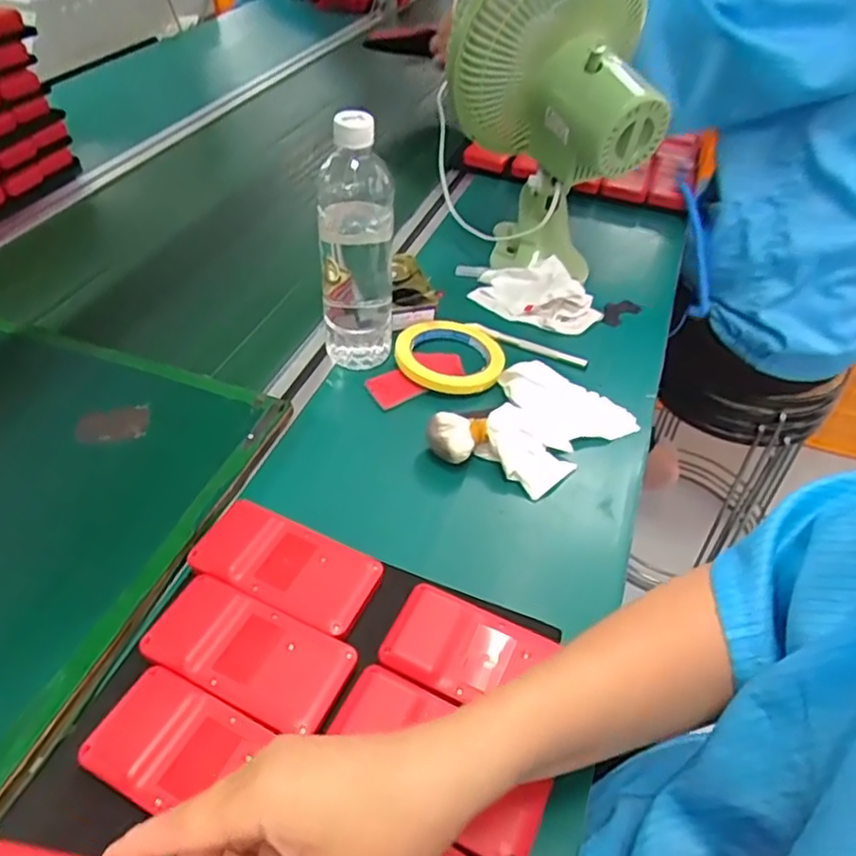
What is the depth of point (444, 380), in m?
0.613
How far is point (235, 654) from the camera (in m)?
0.391
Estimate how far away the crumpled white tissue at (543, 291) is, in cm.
69.0
